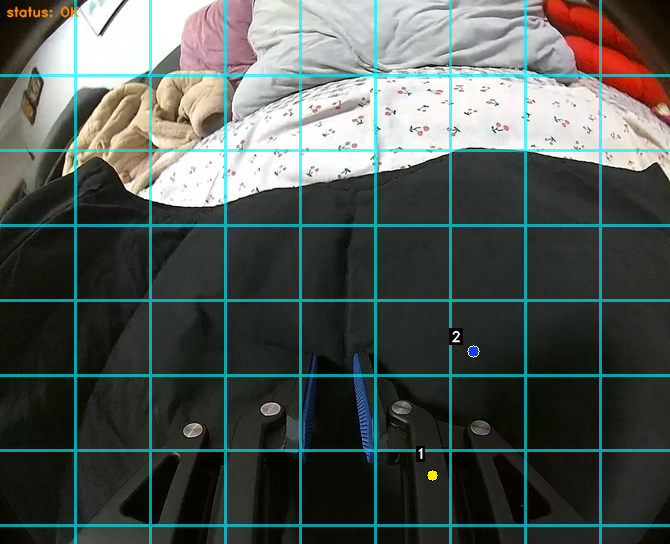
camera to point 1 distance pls 4.7 centimeters.
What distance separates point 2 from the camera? 9.6 centimeters.
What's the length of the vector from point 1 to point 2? 6.3 centimeters.
